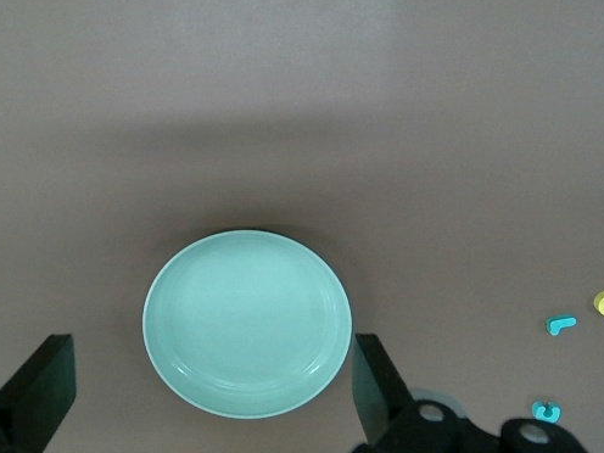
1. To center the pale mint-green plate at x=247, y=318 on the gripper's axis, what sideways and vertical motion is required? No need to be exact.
Right by 1 centimetre, down by 11 centimetres.
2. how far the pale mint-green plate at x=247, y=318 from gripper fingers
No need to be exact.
32 centimetres.
